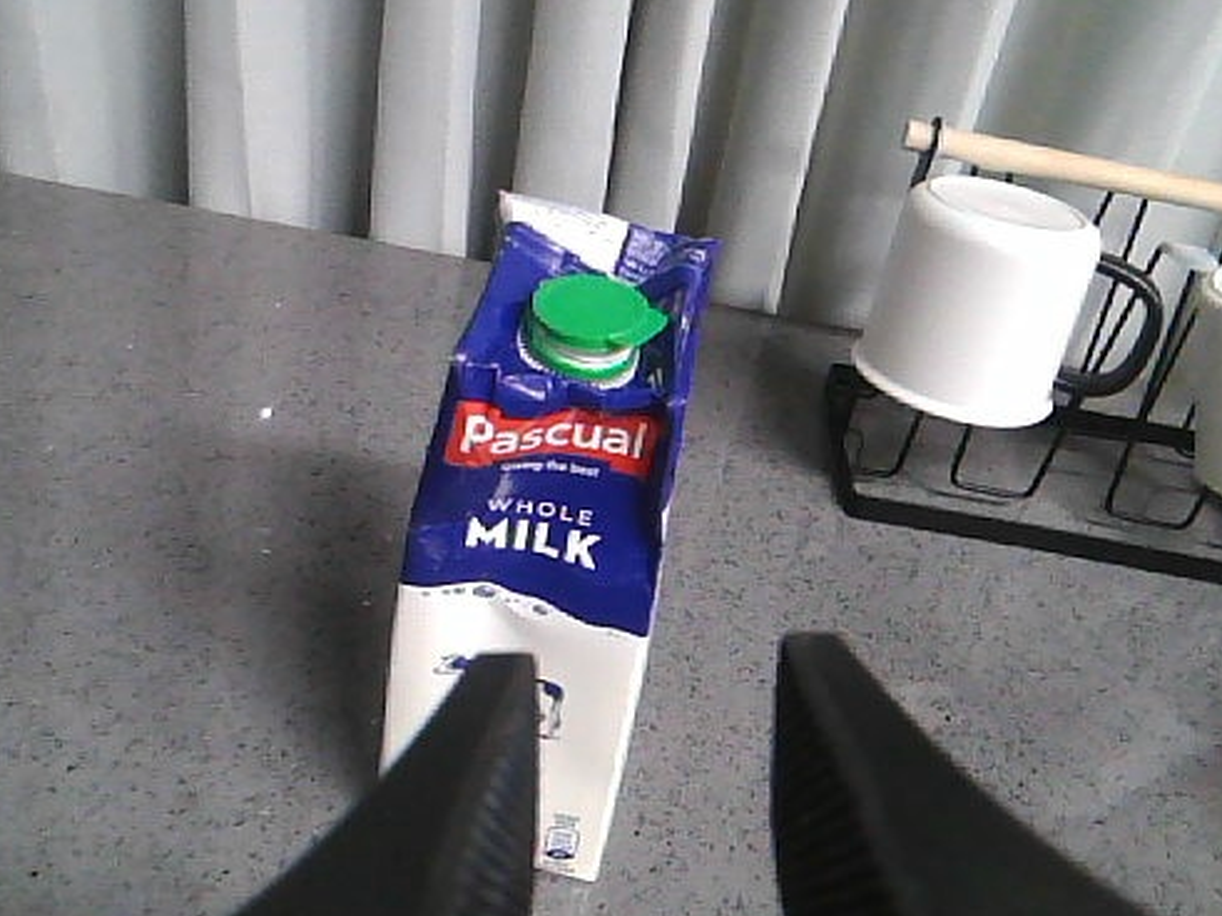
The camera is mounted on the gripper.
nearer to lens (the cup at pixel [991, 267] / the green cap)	the green cap
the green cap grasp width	0.030 meters
